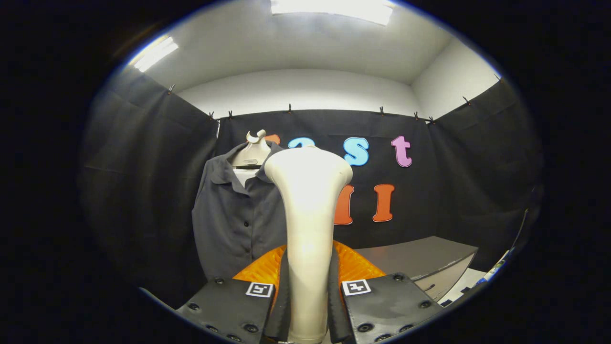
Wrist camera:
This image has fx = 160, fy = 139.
Question: Now find how far the spot at pixel (254, 213) is from the cream garment steamer at (309, 200).
Answer: It comes to 36cm.

Question: How far away does the dark grey buttoned shirt at (236, 215) sit from the point where this was shot?
Answer: It's 43cm away.

Question: Need to know the nearer one: the spot at pixel (215, 76) or the cream garment steamer at (309, 200).
Answer: The cream garment steamer at (309, 200) is in front.

Question: Is the spot at pixel (321, 103) nearer to the point the photo was taken from than the spot at pixel (321, 212)?
Answer: No

Question: The spot at pixel (203, 94) — depth?
Answer: 204cm or so.

Question: So how far away from us is the spot at pixel (255, 86) in this picture?
Answer: Depth: 204cm.

Question: Could you tell me how far apart the spot at pixel (321, 103) and the dark grey buttoned shirt at (236, 215) really are?
Answer: About 210cm apart.

